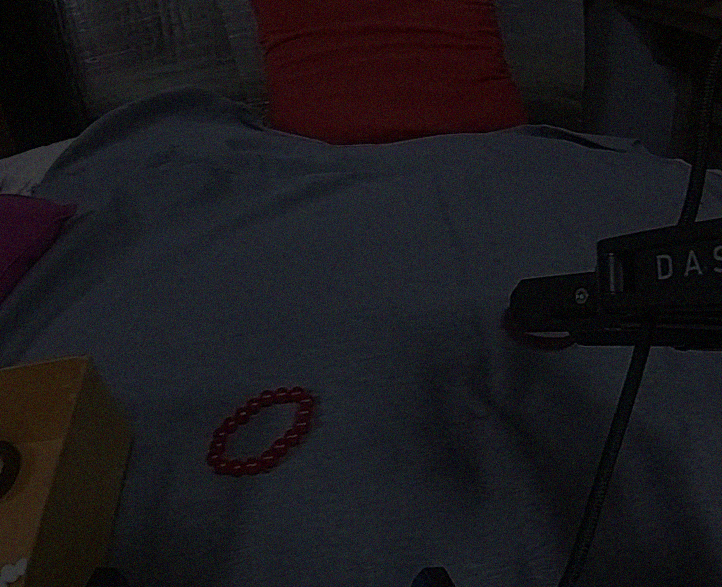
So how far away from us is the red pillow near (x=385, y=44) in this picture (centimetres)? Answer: Close to 86 centimeters.
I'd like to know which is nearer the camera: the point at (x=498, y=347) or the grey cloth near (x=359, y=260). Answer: The point at (x=498, y=347) is nearer the lens.
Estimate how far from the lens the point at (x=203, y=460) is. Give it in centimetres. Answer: Depth: 29 centimeters.
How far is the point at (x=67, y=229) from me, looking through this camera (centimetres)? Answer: Its depth is about 51 centimeters.
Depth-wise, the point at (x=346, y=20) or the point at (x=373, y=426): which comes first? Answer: The point at (x=373, y=426) is nearer the lens.
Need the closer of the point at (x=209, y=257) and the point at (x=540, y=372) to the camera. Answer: Should be the point at (x=540, y=372).
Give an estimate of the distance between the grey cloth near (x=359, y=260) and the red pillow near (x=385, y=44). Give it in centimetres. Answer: They're about 56 centimeters apart.
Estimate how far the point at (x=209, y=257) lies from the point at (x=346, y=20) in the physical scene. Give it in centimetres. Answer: The distance is about 59 centimeters.
